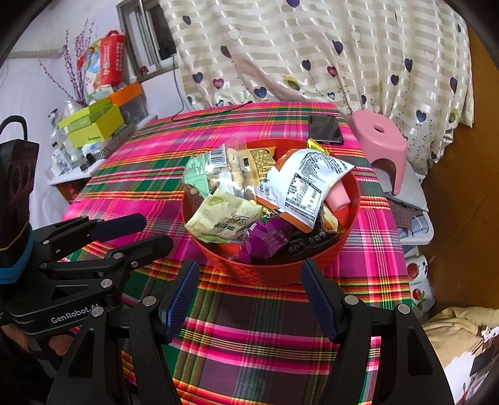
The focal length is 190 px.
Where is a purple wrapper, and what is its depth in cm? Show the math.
Position in the image: (267, 236)
Edge pixels: (262, 221), (269, 257)
Size in the image = √((269 − 262)² + (257 − 221)²) = 37 px
Physical size ≈ 3.5 cm
Distance = focal length × physical size / size in the image = 190 × 3.5 / 37 = 18.0 cm
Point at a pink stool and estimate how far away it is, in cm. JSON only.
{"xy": [378, 135], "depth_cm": 46.5}
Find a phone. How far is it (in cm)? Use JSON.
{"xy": [323, 127], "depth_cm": 40.0}
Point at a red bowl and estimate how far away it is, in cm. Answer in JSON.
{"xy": [281, 274], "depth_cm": 16.4}
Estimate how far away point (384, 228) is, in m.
0.212
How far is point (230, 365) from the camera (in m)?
0.142
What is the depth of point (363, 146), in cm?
47.9
